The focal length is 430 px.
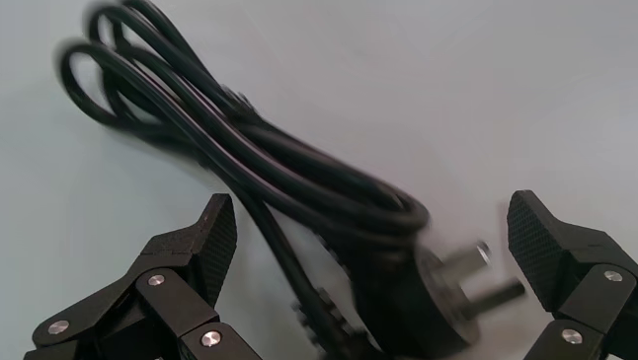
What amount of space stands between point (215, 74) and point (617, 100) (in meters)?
0.183

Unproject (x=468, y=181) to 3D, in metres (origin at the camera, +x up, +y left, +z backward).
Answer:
(-0.001, -0.061, -0.173)

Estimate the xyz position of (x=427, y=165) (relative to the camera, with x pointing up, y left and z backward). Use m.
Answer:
(0.006, -0.046, -0.179)

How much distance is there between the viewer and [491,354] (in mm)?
151

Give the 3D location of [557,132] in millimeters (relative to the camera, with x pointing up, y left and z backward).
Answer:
(20, -100, -174)

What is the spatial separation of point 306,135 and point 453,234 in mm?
77

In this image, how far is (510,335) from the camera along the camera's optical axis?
0.499 feet

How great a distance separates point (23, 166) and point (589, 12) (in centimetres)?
27.9

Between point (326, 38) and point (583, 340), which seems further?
point (326, 38)

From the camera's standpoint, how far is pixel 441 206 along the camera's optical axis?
6.73 inches

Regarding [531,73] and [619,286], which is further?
[531,73]

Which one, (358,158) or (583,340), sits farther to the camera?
(358,158)

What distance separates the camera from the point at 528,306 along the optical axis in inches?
6.09

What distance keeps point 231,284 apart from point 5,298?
0.332 feet

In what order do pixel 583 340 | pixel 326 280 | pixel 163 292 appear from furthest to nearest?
pixel 326 280 → pixel 163 292 → pixel 583 340

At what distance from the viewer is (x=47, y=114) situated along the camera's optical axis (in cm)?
22.5

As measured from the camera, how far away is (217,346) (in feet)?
0.276

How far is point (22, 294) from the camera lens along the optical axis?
190 mm

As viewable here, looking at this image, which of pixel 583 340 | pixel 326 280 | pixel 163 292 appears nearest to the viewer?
pixel 583 340

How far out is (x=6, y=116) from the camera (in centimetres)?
22.9

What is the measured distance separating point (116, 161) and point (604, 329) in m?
0.201

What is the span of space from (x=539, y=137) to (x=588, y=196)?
3.0cm

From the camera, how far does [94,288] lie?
0.185m
